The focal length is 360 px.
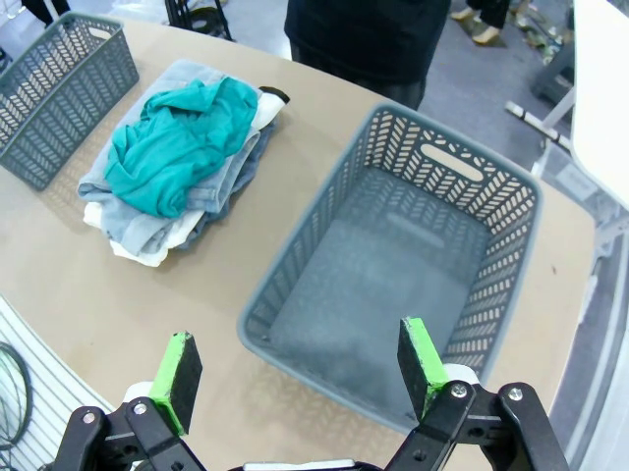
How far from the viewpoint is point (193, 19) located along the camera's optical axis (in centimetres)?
181.5

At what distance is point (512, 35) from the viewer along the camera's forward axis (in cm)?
196.9

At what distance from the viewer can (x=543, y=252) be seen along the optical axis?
18.08 inches

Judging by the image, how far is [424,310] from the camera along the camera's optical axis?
1.392 ft

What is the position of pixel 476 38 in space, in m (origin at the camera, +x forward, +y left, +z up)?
(1.848, -1.024, 1.303)

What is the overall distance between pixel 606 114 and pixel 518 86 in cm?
145.1

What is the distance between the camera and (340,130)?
1.693 ft

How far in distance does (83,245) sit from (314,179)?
1.152 feet

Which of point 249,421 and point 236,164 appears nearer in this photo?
point 249,421

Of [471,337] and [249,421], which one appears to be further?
[249,421]

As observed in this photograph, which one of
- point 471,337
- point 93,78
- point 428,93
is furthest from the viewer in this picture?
point 428,93

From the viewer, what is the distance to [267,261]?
446mm

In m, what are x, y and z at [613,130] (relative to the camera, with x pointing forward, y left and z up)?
(0.575, -0.679, 0.259)

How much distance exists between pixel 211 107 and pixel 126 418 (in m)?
0.382

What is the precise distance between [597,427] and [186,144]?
1916 millimetres

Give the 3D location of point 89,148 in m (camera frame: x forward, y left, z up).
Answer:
(0.502, 0.376, 0.159)

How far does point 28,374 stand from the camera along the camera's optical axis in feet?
1.650

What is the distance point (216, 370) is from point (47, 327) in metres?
0.269

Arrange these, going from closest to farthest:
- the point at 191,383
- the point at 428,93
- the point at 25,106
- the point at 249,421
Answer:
the point at 191,383, the point at 249,421, the point at 25,106, the point at 428,93

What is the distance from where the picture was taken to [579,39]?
687mm

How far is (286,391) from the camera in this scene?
0.394 m

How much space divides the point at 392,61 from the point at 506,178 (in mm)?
381

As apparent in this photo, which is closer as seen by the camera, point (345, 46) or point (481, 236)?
point (481, 236)
